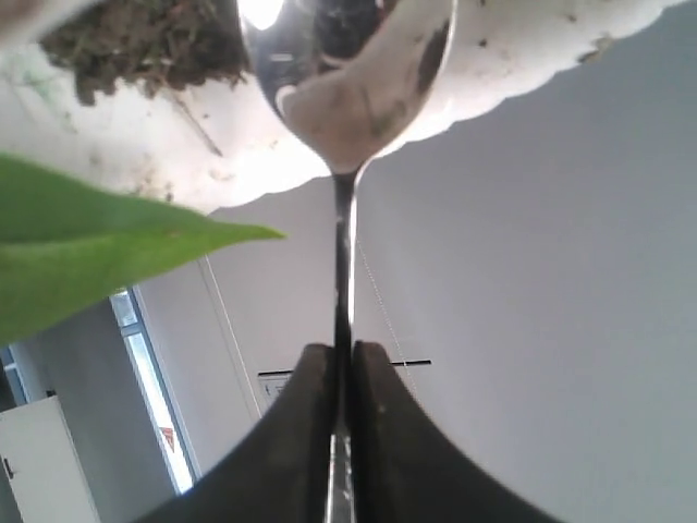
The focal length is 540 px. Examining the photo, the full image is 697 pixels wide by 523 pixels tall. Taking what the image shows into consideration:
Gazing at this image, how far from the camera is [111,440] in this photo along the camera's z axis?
289.7cm

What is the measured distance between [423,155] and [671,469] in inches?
21.94

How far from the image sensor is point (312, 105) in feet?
0.34

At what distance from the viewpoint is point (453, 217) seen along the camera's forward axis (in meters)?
0.83

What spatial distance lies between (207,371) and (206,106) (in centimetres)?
152.7

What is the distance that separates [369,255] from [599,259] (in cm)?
38.9

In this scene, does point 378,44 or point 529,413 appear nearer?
point 378,44

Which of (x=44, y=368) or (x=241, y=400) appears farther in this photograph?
(x=44, y=368)

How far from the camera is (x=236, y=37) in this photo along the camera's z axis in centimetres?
11.9

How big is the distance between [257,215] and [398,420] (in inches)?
41.04

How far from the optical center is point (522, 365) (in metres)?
0.85

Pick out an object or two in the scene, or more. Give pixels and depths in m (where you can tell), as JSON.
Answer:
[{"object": "pot", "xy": [522, 53]}, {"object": "spoon", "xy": [345, 98], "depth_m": 0.103}, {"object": "green leaf", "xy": [98, 246]}]

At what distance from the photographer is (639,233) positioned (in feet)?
2.19

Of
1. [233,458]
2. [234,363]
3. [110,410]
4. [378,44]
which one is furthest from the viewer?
[110,410]

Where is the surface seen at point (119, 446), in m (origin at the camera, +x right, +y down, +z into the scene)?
(-1.197, 1.085, 2.848)

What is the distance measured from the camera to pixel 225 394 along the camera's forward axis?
1543 millimetres

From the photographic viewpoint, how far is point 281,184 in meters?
0.15

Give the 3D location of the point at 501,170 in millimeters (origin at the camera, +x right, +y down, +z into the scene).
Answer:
(216, -97, 754)
